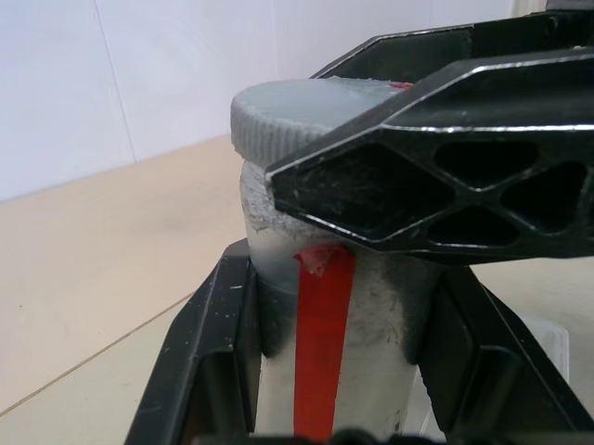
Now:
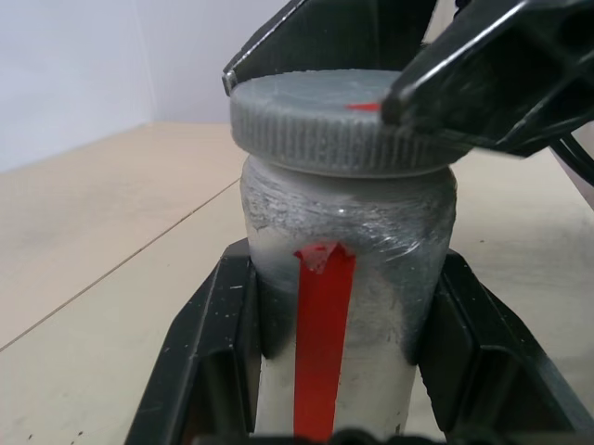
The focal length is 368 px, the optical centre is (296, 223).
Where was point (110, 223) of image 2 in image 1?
[230, 222]
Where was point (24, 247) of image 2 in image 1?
[157, 235]
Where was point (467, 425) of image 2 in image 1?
on the gripper
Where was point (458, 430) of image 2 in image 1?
on the gripper
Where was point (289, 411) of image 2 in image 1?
on the gripper
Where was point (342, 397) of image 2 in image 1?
moved
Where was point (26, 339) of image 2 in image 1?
[153, 324]
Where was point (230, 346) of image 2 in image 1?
on the gripper
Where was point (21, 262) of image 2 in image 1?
[154, 249]
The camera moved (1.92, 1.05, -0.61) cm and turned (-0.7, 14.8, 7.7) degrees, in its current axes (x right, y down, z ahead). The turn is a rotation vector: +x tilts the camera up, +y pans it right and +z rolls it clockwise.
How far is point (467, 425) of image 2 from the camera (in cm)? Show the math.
Match in image 1: it moves with the camera, so can't triangulate
Depth ≈ 6.4 cm
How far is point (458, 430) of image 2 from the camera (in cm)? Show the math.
Match in image 1: it moves with the camera, so can't triangulate
Depth ≈ 6.5 cm
